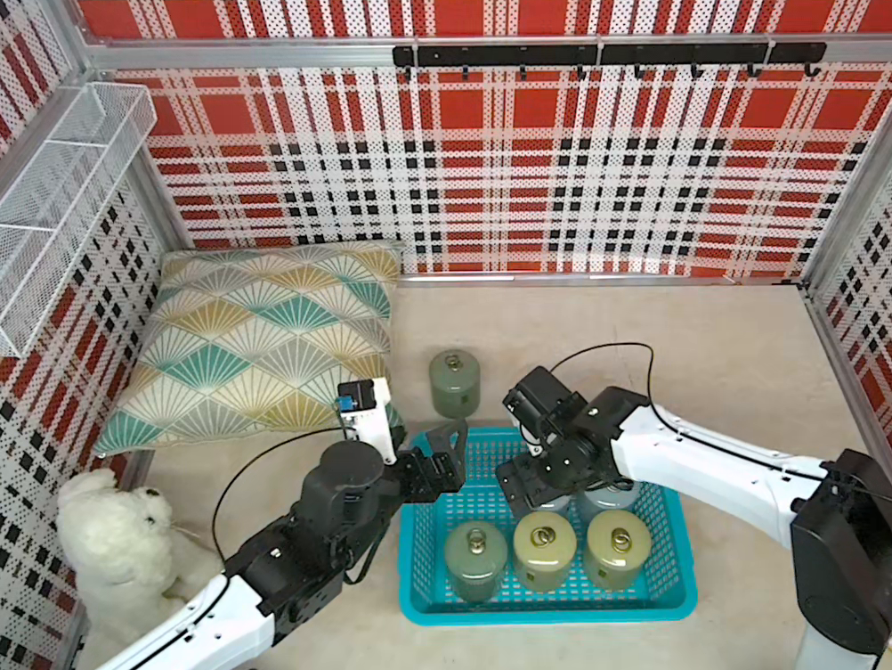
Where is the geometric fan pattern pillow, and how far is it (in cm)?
(244, 344), 93.4 cm
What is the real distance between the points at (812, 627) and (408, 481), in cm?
38.5
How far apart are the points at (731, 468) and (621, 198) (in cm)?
72.8
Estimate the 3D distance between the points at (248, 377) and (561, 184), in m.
0.61
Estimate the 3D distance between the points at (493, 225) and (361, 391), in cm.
63.8
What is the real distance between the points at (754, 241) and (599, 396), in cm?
72.2
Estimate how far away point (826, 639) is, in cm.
51.4
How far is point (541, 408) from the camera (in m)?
0.70
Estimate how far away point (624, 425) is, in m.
0.62
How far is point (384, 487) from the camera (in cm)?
57.1
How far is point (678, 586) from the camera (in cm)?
78.4
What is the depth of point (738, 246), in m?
1.23
